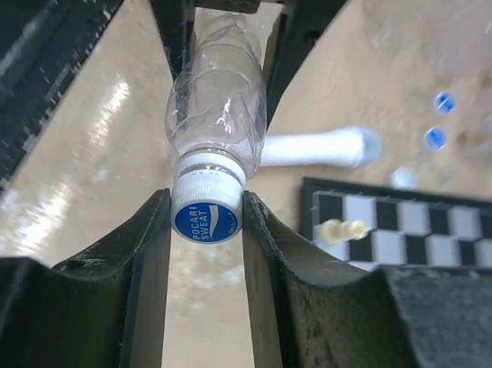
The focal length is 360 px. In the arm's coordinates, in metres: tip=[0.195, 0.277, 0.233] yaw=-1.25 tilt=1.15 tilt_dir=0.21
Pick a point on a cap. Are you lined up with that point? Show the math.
Cap: pixel (206, 194)
Going straight down, the gripper lands at: (158, 229)
Gap right in the picture ≈ -0.004 m
Gap up in the picture ≈ 0.000 m
Picture right, in the arm's axes = (cos(yaw), sin(yaw)) = (cos(-1.25), sin(-1.25)) = (0.315, -0.949)
Picture up, in the arm's axes = (-sin(yaw), cos(yaw)) = (0.949, 0.315)
Move = gap right · picture right + gap up · picture up = -0.004 · (0.315, -0.949) + 0.000 · (0.949, 0.315) = (-0.001, 0.004) m
Target = tip + move = (0.195, 0.277) + (-0.001, 0.004) = (0.194, 0.281) m
Length of the move = √((-0.001)² + 0.004²) = 0.004 m
Lined up (within 0.02 m)? 0.004 < 0.02, so yes
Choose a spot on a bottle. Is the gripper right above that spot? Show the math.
Bottle: pixel (216, 104)
Going straight down, the gripper lands at: (158, 229)
Gap right in the picture ≈ 0.004 m
Gap up in the picture ≈ 0.045 m
Picture right, in the arm's axes = (cos(yaw), sin(yaw)) = (cos(-1.25), sin(-1.25)) = (0.315, -0.949)
Picture up, in the arm's axes = (-sin(yaw), cos(yaw)) = (0.949, 0.315)
Move = gap right · picture right + gap up · picture up = 0.004 · (0.315, -0.949) + 0.045 · (0.949, 0.315) = (0.044, 0.010) m
Target = tip + move = (0.195, 0.277) + (0.044, 0.010) = (0.239, 0.287) m
Length of the move = √(0.044² + 0.010²) = 0.045 m
Lined up (within 0.02 m)? 0.045 ≥ 0.02, so no
